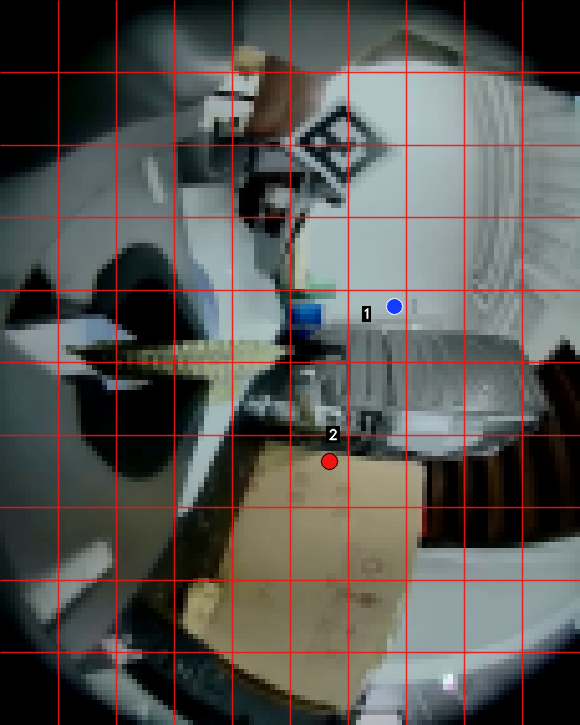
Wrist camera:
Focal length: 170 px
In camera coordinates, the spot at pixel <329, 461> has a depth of 0.282 m.
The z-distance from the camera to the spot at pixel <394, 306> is 2.100 m.
